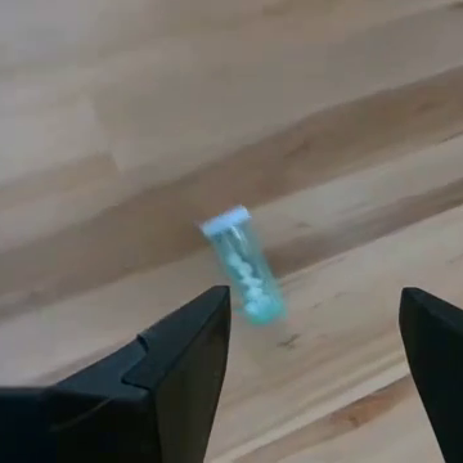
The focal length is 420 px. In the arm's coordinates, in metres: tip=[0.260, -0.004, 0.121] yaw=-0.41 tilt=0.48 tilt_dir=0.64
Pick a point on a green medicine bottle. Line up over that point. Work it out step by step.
Green medicine bottle: at (242, 263)
Going straight down, the gripper lands at: (243, 281)
Error right in the picture ≈ -0.001 m
Error up in the picture ≈ 0.010 m
Picture right, in the arm's axes = (cos(yaw), sin(yaw)) = (cos(-0.41), sin(-0.41)) = (0.917, -0.399)
Picture up, in the arm's axes = (-sin(yaw), cos(yaw)) = (0.399, 0.917)
Move = error right * picture right + error up * picture up = -0.001 * (0.917, -0.399) + 0.010 * (0.399, 0.917) = (0.003, 0.010) m
New position = tip + move = (0.260, -0.004) + (0.003, 0.010) = (0.263, 0.006) m
Distance to move = sqrt(0.003^2 + 0.010^2) = 0.010 m
Lined up before the move (within 0.02 m)? 0.010 < 0.02, so yes
